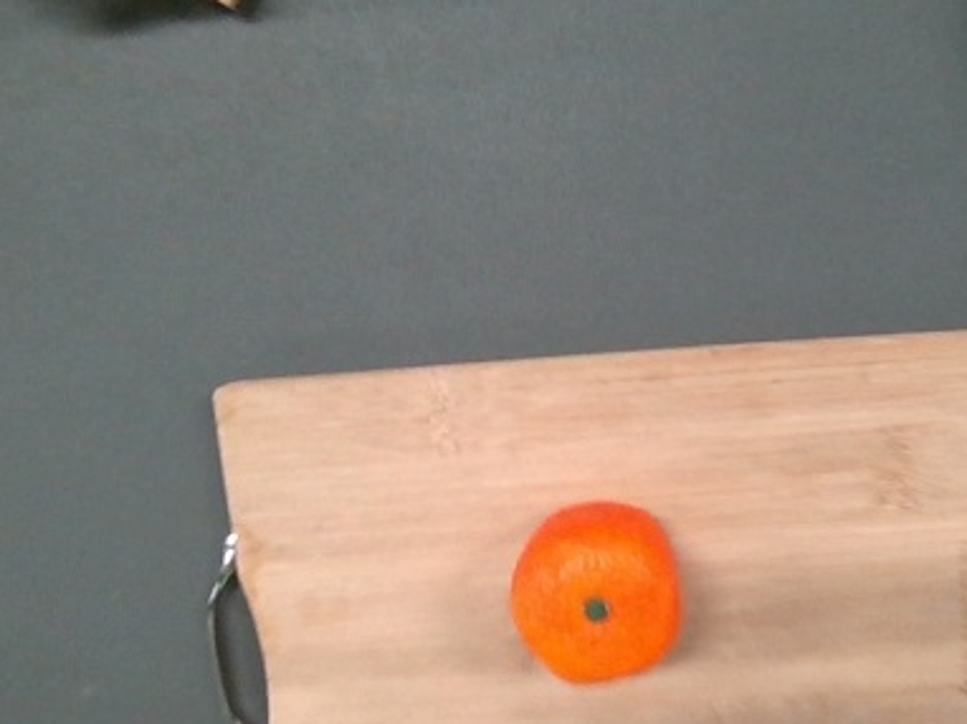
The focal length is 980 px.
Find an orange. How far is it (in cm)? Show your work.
Position in the image: (596, 598)
Endpoints: (596, 502), (596, 679)
Size in the image = 679 − 502 = 177 px
True size ≈ 6.9 cm
Depth = focal length × true size ÷ size in the image = 980 × 6.9 ÷ 177 = 38.2 cm
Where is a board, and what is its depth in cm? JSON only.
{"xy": [839, 484], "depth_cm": 39.9}
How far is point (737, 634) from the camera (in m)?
0.412
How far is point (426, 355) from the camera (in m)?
0.404
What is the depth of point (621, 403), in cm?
39.4
